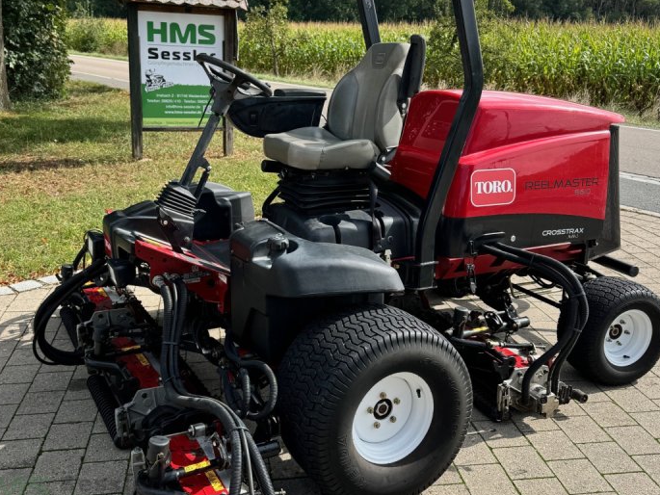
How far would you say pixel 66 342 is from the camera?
416 centimetres

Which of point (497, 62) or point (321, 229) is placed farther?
point (497, 62)

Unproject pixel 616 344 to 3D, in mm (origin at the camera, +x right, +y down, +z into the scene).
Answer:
(1463, 495, 3759)

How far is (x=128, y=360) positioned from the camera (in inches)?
133

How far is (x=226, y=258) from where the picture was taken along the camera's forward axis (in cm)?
354

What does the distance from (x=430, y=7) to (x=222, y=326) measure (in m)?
10.9

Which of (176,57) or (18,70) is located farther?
(18,70)

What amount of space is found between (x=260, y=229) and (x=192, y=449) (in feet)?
2.87

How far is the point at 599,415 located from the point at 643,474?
1.55ft

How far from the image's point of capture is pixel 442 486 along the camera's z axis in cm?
292

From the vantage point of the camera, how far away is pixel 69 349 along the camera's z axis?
4073 millimetres

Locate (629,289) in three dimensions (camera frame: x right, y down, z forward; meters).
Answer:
(1.47, 0.21, 3.61)

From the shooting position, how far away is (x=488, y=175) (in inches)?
131

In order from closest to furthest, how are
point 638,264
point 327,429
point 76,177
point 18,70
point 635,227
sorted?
point 327,429 → point 638,264 → point 635,227 → point 76,177 → point 18,70

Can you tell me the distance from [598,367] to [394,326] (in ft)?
4.81

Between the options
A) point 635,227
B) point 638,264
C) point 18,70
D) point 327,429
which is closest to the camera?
point 327,429

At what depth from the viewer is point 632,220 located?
23.0 ft

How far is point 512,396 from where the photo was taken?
3271mm

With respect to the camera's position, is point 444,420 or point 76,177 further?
point 76,177

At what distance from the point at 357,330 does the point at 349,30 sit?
23.1 meters

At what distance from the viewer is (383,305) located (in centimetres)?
287

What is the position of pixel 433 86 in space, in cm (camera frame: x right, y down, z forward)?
(236, -369, 1671)

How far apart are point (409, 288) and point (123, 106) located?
12.0 m
